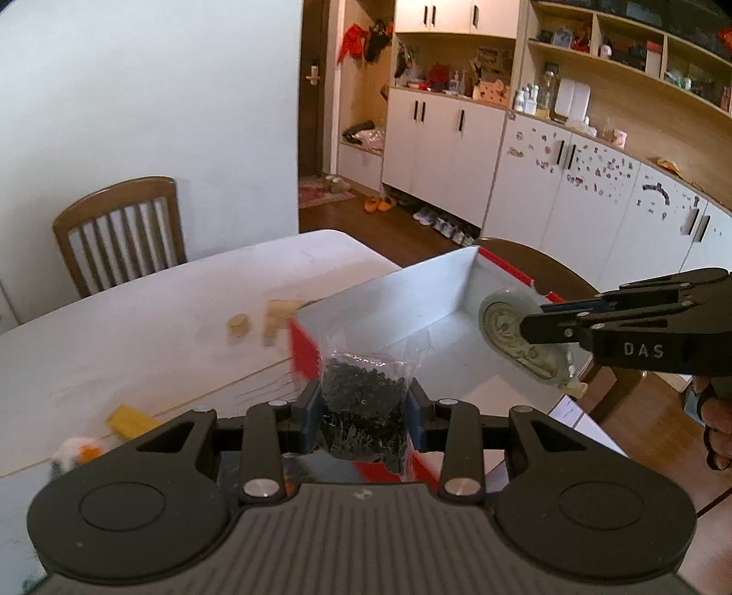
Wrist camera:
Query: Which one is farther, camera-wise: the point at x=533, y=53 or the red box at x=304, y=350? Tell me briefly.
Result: The point at x=533, y=53 sits farther back.
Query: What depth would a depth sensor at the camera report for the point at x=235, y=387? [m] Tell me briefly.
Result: Roughly 0.370 m.
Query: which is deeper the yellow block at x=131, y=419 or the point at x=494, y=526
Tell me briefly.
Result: I think the yellow block at x=131, y=419.
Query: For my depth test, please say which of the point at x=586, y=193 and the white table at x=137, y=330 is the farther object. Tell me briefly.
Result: The more distant is the point at x=586, y=193.
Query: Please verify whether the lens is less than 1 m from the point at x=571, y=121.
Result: no
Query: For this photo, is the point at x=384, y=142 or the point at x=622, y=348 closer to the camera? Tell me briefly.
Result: It looks like the point at x=622, y=348 is nearer.
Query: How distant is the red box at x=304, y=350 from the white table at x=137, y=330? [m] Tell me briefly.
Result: About 0.302 m.
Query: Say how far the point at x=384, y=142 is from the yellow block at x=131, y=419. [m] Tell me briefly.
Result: It comes to 2.682 m.
